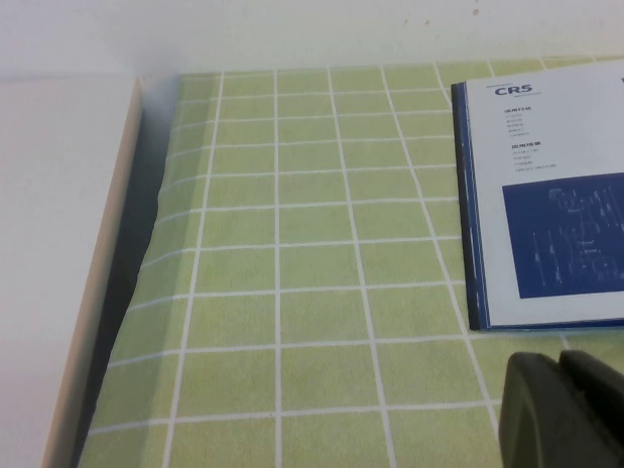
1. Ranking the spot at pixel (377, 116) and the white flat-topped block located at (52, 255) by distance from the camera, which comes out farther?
It's the spot at pixel (377, 116).
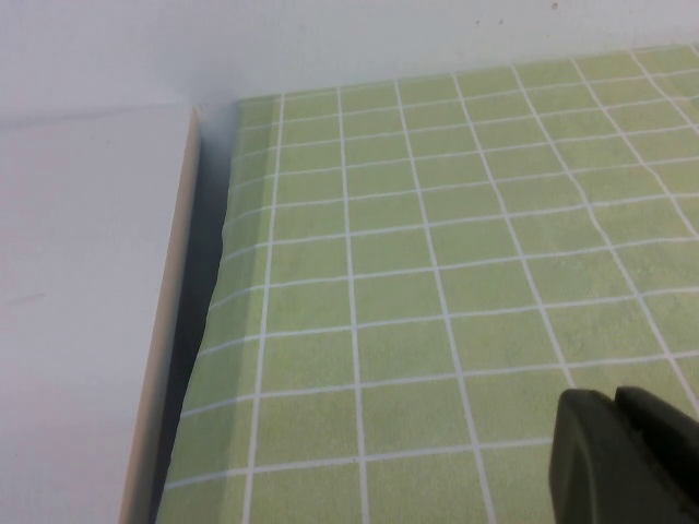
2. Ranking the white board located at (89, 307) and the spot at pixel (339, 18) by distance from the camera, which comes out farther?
It's the spot at pixel (339, 18).
